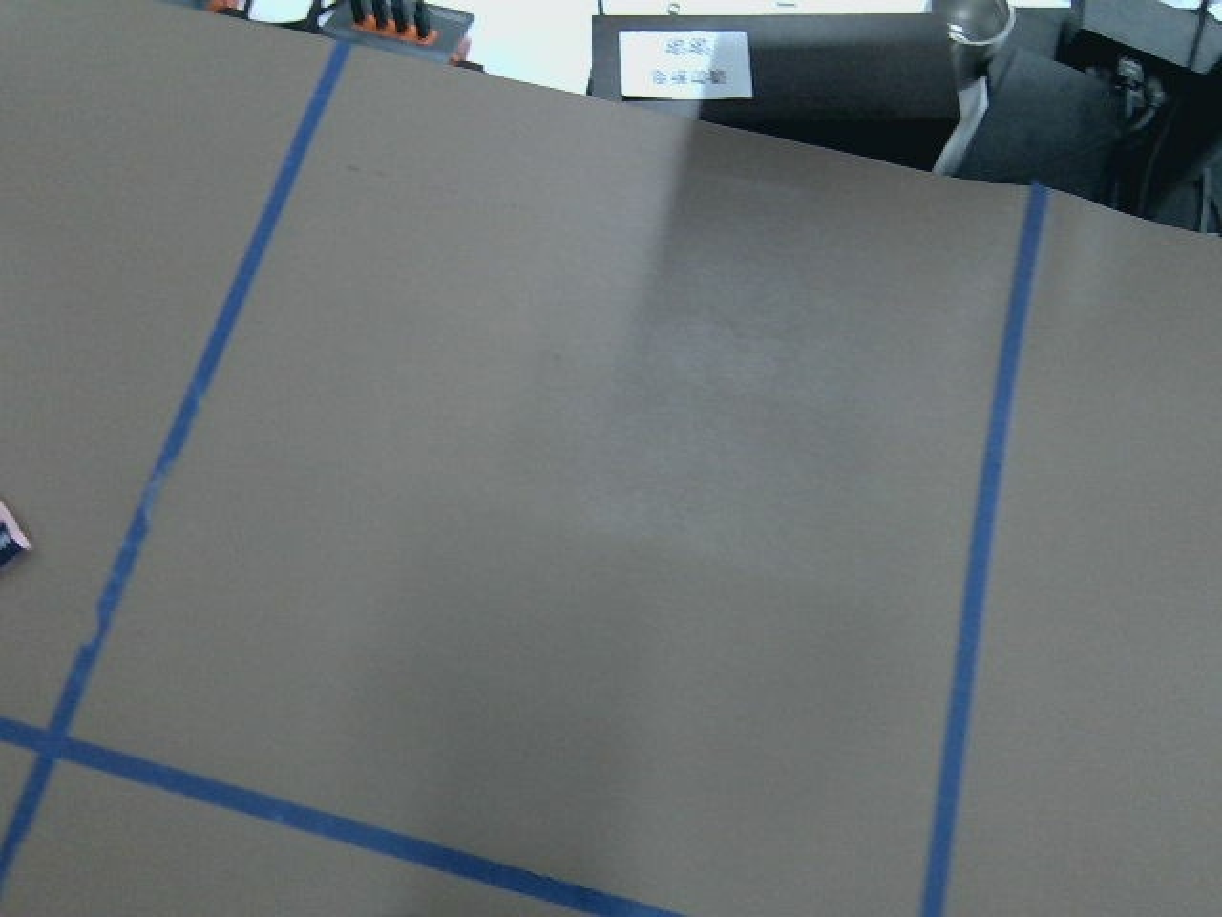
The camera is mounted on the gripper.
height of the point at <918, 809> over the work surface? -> 0.000m
